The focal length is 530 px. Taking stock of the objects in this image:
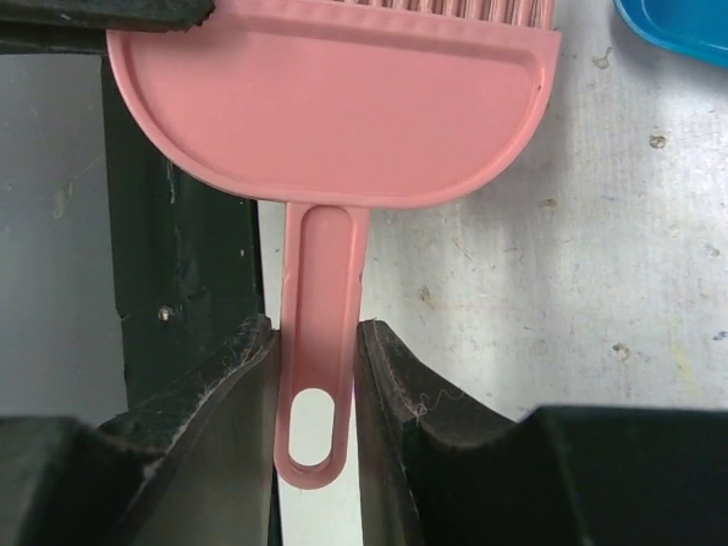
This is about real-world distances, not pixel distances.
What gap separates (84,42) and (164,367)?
0.812ft

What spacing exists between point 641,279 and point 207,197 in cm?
23.3

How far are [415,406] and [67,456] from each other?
0.196 feet

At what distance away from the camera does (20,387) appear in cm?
44.4

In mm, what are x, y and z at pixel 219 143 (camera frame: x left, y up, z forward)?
(37, 33, 131)

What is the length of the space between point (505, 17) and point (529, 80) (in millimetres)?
16

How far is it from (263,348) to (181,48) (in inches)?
3.00

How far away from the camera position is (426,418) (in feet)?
0.26

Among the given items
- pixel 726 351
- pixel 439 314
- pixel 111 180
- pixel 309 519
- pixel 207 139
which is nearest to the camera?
pixel 207 139

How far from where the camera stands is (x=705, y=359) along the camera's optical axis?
0.635 feet

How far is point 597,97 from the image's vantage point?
207 millimetres

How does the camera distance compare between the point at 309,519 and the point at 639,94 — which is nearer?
the point at 639,94

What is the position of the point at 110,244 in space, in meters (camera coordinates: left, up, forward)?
(0.182, 0.020, 0.366)

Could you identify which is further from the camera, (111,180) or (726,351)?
(111,180)

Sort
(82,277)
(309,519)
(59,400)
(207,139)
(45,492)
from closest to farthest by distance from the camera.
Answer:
(45,492) < (207,139) < (309,519) < (82,277) < (59,400)

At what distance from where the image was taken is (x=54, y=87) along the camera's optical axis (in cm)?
39.9

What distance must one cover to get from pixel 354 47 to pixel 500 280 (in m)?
0.13

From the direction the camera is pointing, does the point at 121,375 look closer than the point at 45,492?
No

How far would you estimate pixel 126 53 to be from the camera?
125mm

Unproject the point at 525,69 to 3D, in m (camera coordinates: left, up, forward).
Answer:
(-0.040, 0.051, 0.135)

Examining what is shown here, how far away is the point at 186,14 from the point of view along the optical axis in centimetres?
11.9

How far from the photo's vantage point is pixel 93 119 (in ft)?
1.22

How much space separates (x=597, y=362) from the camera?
21.1cm
